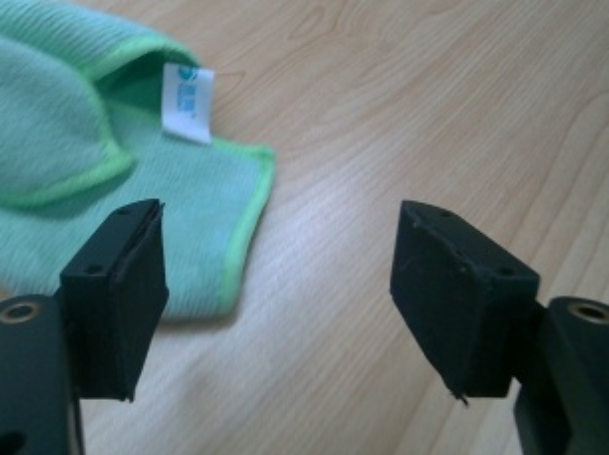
Question: Would the small white tag need to be nudged right or left to be horizontally centred in the image?
Answer: right

Question: Would the small white tag be too wide to fit between fingers spread 0.01 m apart?
Answer: yes

